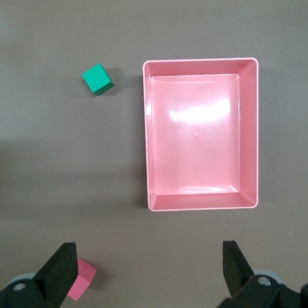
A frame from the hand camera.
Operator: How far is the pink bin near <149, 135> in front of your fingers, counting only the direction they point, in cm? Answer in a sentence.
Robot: Moving straight along its axis, the tool tip reaches the level of the pink bin near <149, 135> after 42.6 centimeters.
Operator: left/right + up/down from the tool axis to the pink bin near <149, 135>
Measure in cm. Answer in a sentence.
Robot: Relative to where the gripper currently aims, the pink bin near <149, 135> lies 2.6 centimeters left and 5.7 centimeters up.
